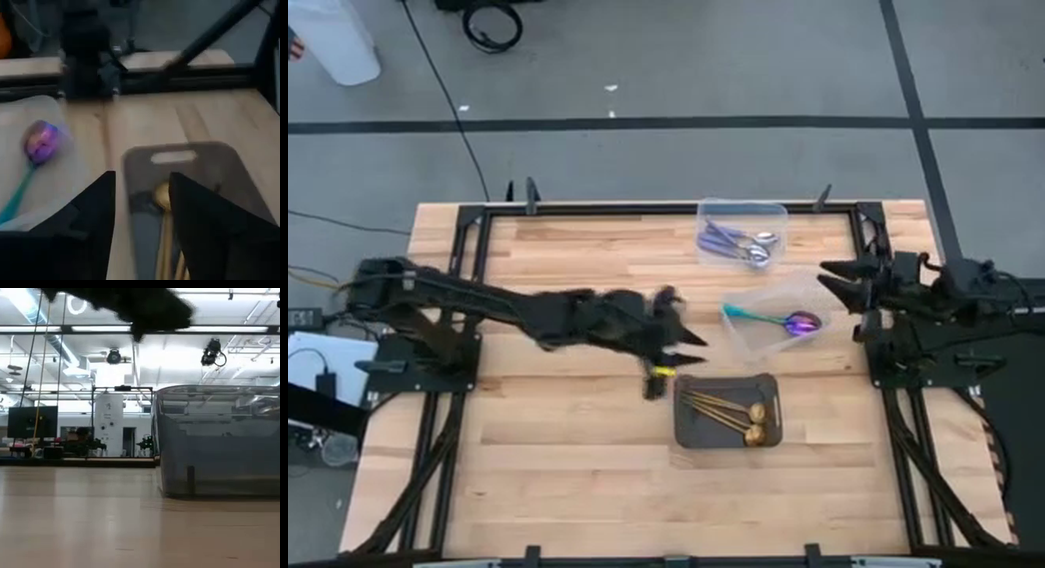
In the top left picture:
> How far forward along the gripper's pointing direction does the gold spoons seen at [162, 198] sit relative to the gripper's fingertips?
192 mm from the fingertips.
> Camera view: the gold spoons seen at [162, 198] left or right of the gripper?
Right, that's it.
> Looking at the wrist camera feed, what's the up/down separation between the gold spoons seen at [162, 198] and the gripper's pointing line?
128 mm down relative to the gripper axis.
